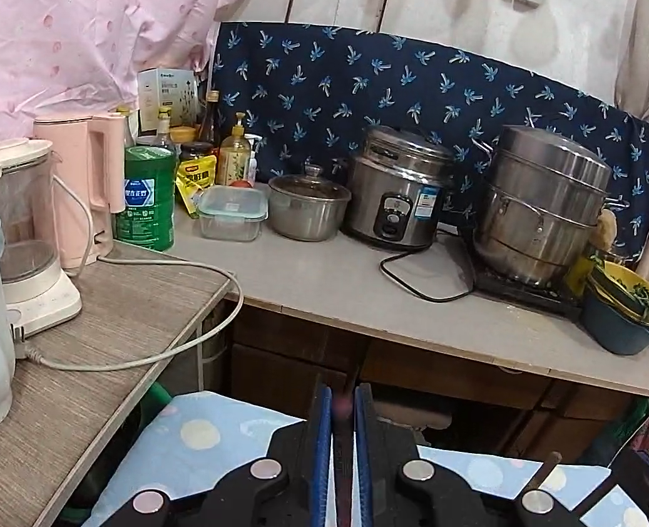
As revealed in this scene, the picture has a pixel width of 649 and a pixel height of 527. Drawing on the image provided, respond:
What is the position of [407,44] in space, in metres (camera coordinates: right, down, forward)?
(0.218, -0.608, 0.923)

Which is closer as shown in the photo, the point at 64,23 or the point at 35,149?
the point at 35,149

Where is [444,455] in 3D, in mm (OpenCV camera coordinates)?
(148, 238, 421)

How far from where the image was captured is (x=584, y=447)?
0.787 metres

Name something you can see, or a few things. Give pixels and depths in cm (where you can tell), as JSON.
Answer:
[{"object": "dark red chopstick", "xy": [342, 489], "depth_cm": 11.0}, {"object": "cord", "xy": [173, 353]}, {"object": "blender", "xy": [23, 239], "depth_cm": 43.2}, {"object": "wooden side counter", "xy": [48, 420], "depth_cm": 28.9}]

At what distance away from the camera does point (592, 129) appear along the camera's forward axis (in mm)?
894

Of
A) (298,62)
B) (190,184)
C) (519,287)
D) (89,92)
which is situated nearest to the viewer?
(89,92)

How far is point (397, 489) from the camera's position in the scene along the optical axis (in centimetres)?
7.2

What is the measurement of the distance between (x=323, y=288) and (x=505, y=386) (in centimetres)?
44.3

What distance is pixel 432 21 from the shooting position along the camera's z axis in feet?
3.198

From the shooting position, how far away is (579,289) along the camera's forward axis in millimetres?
796

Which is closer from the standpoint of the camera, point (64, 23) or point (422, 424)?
point (64, 23)

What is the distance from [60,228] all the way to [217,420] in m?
0.360

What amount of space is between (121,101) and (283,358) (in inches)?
27.92

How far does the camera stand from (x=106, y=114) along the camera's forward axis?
47.4 cm

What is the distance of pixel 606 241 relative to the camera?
0.786 m

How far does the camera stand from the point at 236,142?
96.1cm

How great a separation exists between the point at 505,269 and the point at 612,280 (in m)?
0.246
